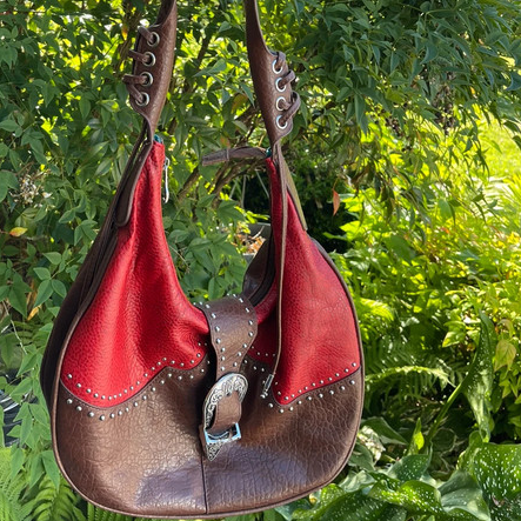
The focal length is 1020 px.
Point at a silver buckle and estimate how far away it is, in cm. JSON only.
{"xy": [211, 407], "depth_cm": 98.6}
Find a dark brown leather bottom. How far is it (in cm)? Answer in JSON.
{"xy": [175, 454], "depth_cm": 98.5}
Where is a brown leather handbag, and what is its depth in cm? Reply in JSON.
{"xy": [220, 355], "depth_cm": 98.6}
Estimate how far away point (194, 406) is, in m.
0.999
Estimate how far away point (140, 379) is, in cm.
97.7
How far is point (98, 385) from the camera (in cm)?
93.0
